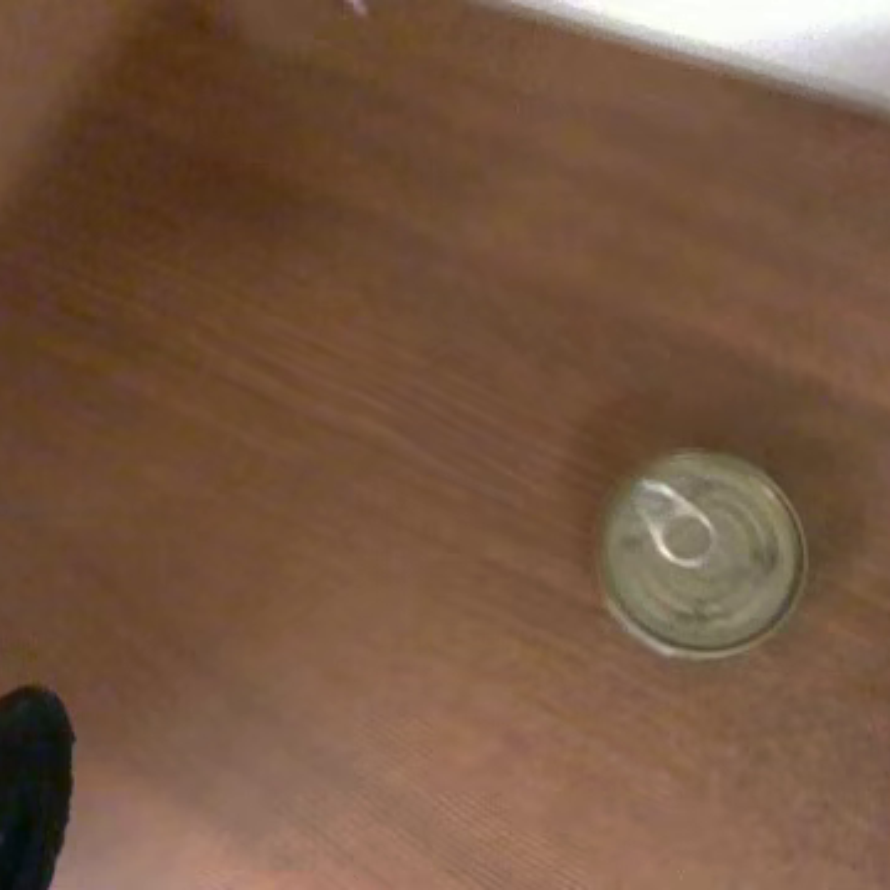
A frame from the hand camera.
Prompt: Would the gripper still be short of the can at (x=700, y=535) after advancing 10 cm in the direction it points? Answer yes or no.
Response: Yes.

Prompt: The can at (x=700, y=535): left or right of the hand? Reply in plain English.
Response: To bring the tool in line with the can at (x=700, y=535), nudge it right.

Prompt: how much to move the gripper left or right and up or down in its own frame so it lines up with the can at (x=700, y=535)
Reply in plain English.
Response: The alignment correction needed for the can at (x=700, y=535) in the gripper's frame is 6.9 cm right and 8.7 cm down.

